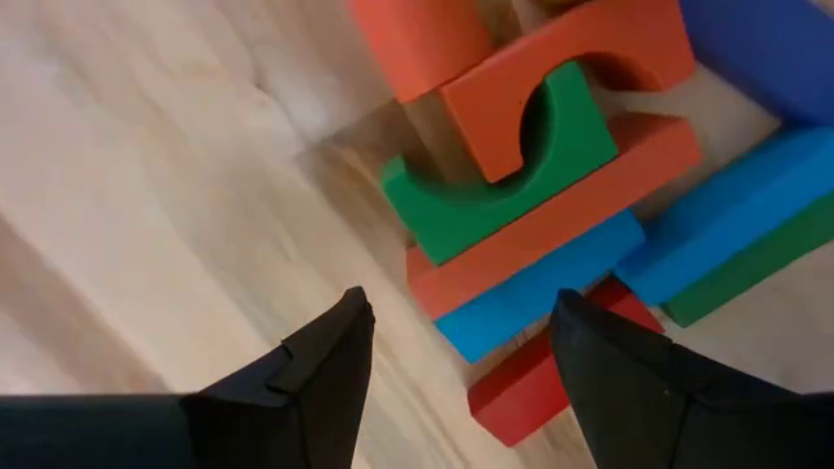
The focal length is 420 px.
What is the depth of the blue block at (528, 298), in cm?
13.4
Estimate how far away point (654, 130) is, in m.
0.114
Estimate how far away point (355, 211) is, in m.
0.142
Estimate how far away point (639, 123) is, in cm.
12.4
